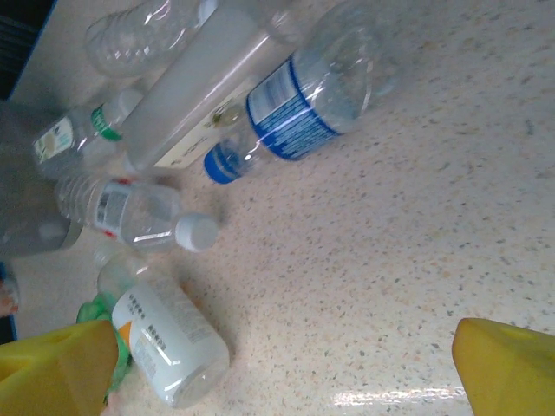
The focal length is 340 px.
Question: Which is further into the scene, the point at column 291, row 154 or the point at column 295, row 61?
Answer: point at column 291, row 154

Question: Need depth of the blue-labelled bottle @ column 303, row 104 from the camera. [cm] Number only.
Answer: 18.6

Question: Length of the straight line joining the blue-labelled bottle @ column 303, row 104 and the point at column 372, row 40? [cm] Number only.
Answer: 4.6

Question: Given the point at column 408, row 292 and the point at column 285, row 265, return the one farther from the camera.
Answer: point at column 285, row 265

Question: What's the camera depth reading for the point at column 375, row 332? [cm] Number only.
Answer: 22.5

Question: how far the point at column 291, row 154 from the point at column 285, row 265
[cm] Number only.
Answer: 9.5

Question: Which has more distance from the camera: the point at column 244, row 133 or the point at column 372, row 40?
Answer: point at column 244, row 133

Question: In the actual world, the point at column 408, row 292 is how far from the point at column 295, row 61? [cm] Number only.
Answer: 15.4

